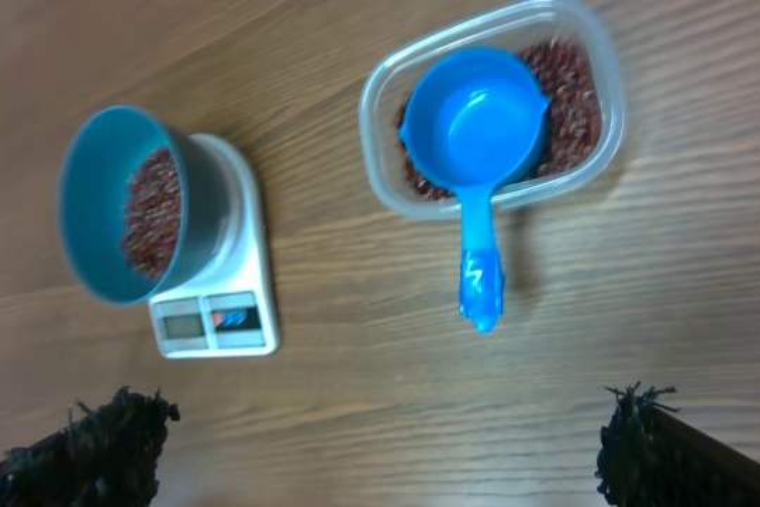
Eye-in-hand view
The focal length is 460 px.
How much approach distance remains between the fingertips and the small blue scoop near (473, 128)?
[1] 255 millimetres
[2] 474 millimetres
[1]
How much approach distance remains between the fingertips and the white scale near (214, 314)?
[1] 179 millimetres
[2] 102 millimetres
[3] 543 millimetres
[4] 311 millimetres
[4]
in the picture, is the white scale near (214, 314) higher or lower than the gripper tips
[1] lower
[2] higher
[2]
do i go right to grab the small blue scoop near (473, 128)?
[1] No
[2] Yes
[2]
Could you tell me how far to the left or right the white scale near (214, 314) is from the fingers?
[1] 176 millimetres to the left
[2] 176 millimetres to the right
[1]
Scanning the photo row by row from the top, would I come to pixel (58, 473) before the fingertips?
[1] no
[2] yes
[1]
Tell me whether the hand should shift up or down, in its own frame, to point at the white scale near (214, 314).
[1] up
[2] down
[2]
